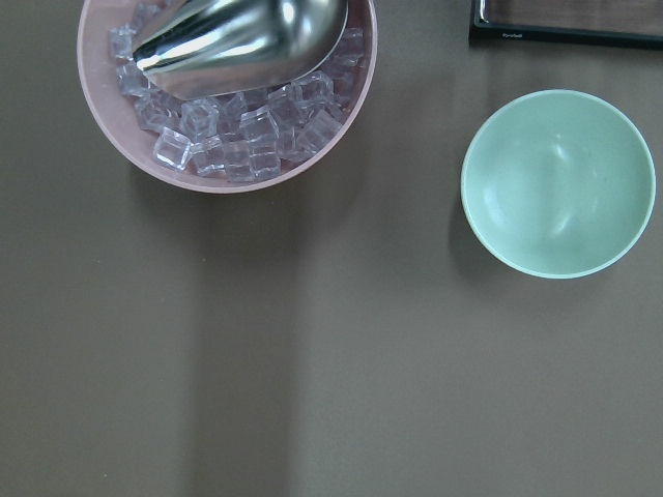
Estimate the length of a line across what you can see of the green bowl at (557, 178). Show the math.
True span ≈ 13.6 cm
Edges: (558, 90), (558, 278)
Apparent span = 278 - 90 = 188 px
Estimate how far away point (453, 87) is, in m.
0.406
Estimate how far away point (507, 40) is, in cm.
40.5
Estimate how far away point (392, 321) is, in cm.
40.3
